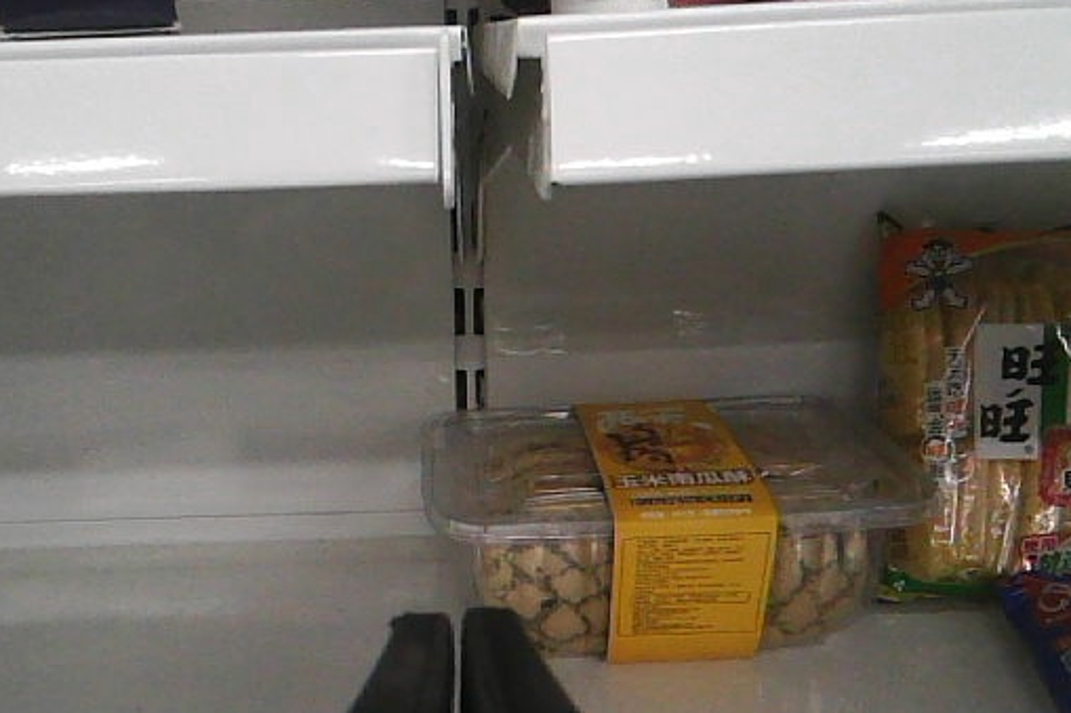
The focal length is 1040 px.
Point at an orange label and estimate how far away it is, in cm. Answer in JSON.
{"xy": [691, 503], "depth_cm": 46.6}
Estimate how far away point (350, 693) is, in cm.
50.0
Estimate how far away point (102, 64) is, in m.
0.22
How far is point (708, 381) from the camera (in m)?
0.61
